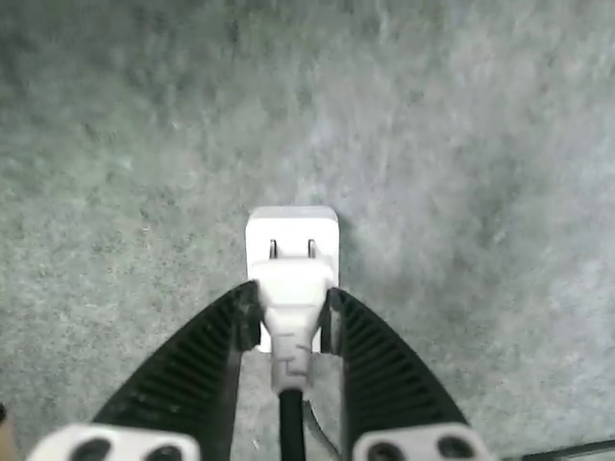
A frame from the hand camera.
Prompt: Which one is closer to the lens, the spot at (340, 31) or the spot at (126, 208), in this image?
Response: Measured from the camera, the closer of the spot at (340, 31) and the spot at (126, 208) is the spot at (340, 31).

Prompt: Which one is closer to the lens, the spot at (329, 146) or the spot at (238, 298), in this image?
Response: Measured from the camera, the closer of the spot at (329, 146) and the spot at (238, 298) is the spot at (238, 298).

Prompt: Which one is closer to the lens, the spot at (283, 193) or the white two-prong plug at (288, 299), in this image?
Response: Measured from the camera, the closer of the spot at (283, 193) and the white two-prong plug at (288, 299) is the white two-prong plug at (288, 299).

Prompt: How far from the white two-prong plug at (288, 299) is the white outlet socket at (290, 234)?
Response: The direct distance between the white outlet socket at (290, 234) and the white two-prong plug at (288, 299) works out to 0.8 in.

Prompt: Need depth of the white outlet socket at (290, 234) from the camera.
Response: The picture puts the white outlet socket at (290, 234) at a depth of 5.5 in.

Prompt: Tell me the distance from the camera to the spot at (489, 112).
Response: The camera's distance to the spot at (489, 112) comes out to 5.8 in.

